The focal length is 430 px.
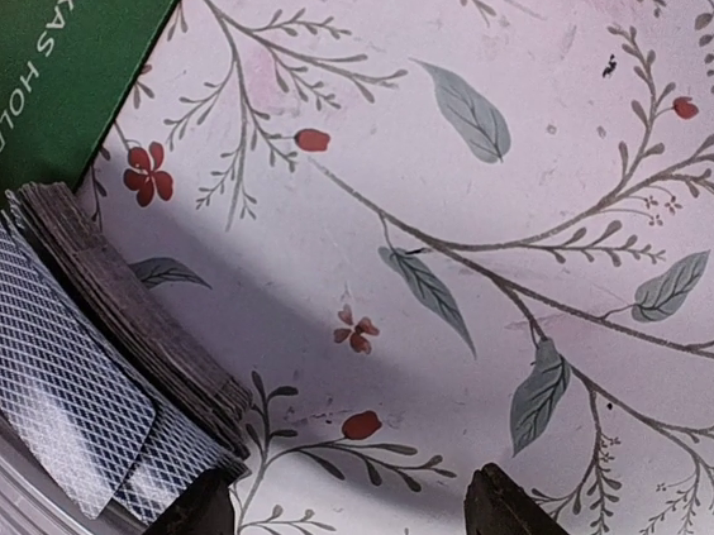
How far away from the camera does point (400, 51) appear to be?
3.39 inches

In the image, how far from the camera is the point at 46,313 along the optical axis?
92 millimetres

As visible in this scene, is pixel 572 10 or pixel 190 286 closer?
pixel 572 10

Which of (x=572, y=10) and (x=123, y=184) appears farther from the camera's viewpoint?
(x=123, y=184)

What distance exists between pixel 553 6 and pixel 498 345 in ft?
0.253

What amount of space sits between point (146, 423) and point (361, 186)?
74mm

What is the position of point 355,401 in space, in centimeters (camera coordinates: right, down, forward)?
(0.0, 3.3, 10.3)

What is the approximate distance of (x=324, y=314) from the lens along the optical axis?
0.101m

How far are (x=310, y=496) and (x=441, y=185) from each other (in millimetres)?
92

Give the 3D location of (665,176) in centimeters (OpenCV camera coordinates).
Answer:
(6.8, -2.0, 7.7)

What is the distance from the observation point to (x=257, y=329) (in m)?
0.106

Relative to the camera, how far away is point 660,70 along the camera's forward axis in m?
0.073

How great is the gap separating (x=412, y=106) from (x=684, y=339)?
0.084m

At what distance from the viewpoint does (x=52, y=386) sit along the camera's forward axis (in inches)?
3.68

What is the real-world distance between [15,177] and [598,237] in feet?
0.581

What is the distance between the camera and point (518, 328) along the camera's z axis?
91 mm

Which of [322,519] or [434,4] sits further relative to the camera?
[322,519]

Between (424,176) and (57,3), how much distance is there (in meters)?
0.134

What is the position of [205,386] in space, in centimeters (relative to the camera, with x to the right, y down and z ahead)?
(-3.4, 2.7, 9.0)

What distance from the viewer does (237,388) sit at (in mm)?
100

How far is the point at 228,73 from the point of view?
3.77 inches
